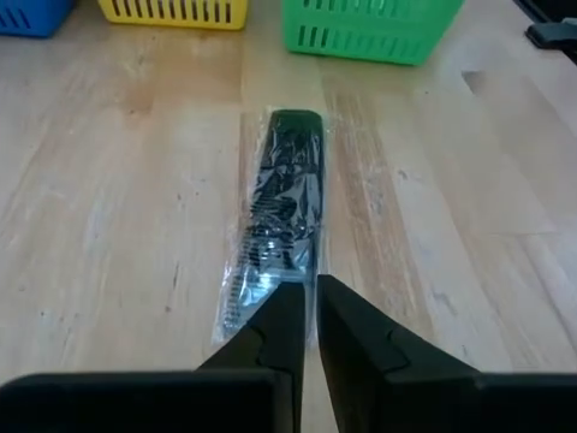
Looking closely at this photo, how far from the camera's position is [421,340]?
0.069 meters

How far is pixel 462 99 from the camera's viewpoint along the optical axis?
0.233 m

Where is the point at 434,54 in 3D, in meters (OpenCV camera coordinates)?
(0.098, -0.108, 0.265)

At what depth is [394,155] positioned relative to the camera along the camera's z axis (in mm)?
195

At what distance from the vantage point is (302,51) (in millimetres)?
244

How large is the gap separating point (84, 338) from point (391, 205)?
0.130 metres

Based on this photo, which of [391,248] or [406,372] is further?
[391,248]

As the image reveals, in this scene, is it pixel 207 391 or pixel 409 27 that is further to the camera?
pixel 409 27

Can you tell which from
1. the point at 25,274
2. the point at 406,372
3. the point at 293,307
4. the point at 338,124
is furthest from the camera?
the point at 338,124

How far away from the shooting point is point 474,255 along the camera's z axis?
16.0cm

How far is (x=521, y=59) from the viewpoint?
27.3cm

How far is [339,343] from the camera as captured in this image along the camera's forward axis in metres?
0.082

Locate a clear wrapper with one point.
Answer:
[280, 229]

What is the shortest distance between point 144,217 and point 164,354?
5.8 cm

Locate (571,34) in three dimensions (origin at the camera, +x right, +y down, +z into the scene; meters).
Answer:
(0.204, -0.131, 0.289)

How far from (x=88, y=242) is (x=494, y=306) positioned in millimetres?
154

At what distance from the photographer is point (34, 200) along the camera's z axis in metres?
0.155

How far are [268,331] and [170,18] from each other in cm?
24.1
